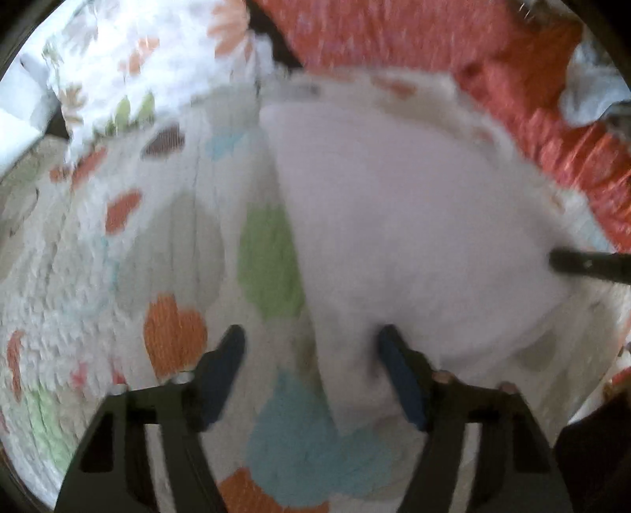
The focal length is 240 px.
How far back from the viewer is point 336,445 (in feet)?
0.381

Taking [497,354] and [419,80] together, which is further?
[419,80]

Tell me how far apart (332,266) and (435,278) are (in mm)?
70

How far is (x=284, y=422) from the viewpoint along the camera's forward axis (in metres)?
0.123

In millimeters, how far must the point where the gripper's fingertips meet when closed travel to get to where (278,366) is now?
37

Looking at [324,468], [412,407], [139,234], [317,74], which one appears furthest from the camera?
[317,74]

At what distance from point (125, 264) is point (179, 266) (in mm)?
67

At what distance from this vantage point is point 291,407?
12.8cm

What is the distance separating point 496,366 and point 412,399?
0.411 feet

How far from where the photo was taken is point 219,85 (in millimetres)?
301

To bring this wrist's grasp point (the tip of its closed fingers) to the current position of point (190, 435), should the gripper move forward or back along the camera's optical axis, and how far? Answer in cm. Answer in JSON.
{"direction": "back", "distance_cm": 8.1}

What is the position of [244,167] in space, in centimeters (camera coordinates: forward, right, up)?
(22.5, -6.9, 9.9)

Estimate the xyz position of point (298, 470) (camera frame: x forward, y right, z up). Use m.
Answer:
(0.108, -0.008, -0.125)

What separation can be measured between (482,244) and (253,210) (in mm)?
196

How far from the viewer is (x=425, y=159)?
0.204m

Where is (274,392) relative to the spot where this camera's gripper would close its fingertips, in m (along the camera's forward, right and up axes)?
(0.002, -0.023, -0.044)

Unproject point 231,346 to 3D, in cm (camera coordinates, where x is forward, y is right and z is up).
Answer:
(9.7, -3.5, -3.6)

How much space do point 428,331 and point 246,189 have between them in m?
0.190

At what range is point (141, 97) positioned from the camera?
24.8cm

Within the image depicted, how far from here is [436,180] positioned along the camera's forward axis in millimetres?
191

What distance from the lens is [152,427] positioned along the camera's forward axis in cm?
11.1

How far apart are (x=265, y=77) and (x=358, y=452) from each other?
500mm

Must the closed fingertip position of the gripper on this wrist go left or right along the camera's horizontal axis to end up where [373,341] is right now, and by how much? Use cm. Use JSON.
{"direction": "right", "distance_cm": 3.5}

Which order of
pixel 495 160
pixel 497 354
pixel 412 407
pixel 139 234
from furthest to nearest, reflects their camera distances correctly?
pixel 495 160
pixel 139 234
pixel 497 354
pixel 412 407

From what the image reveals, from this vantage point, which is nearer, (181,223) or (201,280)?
(201,280)

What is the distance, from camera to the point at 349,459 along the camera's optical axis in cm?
11.1
